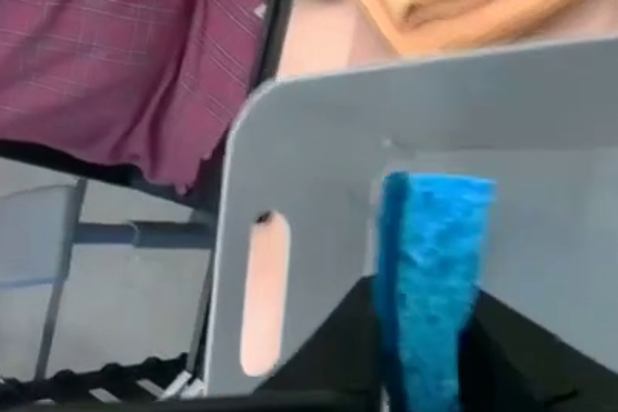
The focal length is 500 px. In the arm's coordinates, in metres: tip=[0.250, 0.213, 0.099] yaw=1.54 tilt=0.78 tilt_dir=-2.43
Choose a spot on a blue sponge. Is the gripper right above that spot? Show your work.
Blue sponge: at (432, 320)
Spot straight below the gripper: (539, 301)
Offset right in the image ≈ 0.014 m (measured parallel to the ground, though from here the point appears left of the landing spot)
Offset up in the image ≈ -0.005 m
Image right, in the arm's axes = (cos(yaw), sin(yaw)) = (cos(1.54), sin(1.54)) = (0.031, 1.000)
Image up, in the arm's axes = (-sin(yaw), cos(yaw)) = (-1.000, 0.031)
Move = offset right × image right + offset up × image up = 0.014 × (0.031, 1.000) + (-0.005) × (-1.000, 0.031) = (0.005, 0.014) m
Target = tip + move = (0.250, 0.213) + (0.005, 0.014) = (0.255, 0.227) m
Distance to move = √(0.005² + 0.014²) = 0.015 m
Lined up (within 0.02 m)? 0.015 < 0.02, so yes
